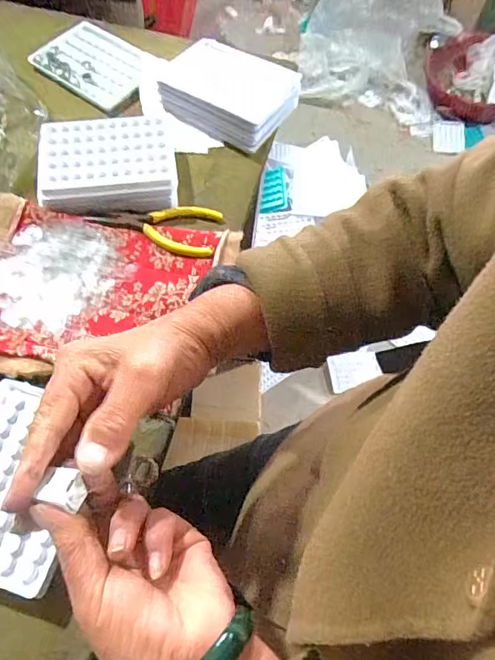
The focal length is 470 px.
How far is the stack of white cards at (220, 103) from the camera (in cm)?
51.0
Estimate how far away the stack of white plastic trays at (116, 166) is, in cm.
45.2
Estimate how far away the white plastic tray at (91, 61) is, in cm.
54.0
